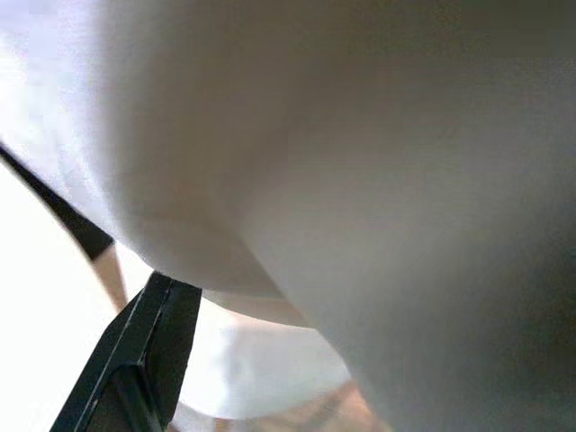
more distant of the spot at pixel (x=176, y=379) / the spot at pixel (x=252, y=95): The spot at pixel (x=176, y=379).
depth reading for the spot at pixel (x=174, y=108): 6.4 centimetres.
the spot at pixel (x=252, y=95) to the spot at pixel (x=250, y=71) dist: 0.4 centimetres.
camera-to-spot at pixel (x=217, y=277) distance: 7.9 centimetres.
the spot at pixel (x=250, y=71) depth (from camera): 6.1 centimetres.
